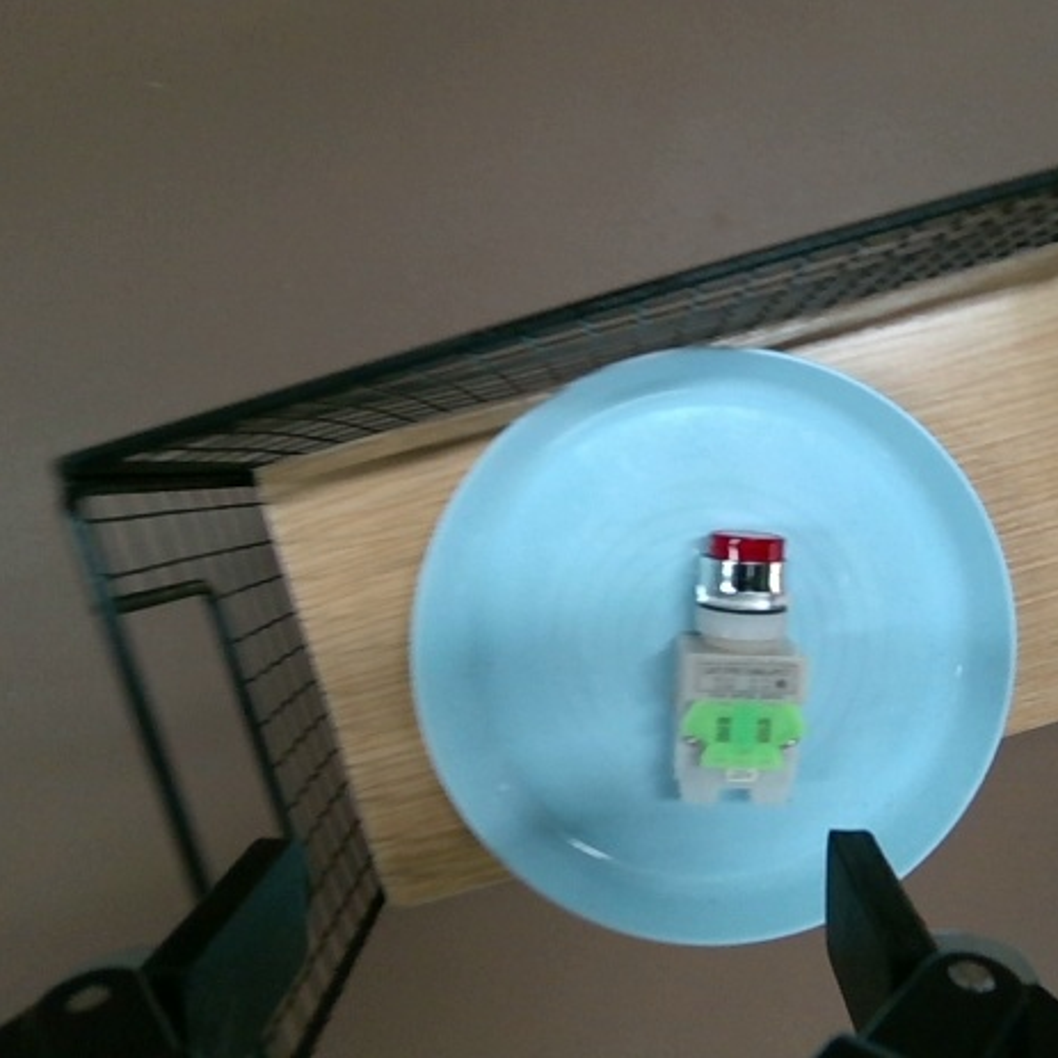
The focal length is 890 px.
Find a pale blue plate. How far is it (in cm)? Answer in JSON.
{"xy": [556, 588], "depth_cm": 28.3}
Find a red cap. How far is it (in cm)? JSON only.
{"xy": [727, 544], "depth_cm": 26.5}
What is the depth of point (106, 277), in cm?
43.2
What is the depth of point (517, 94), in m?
0.431
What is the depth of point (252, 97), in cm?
42.8
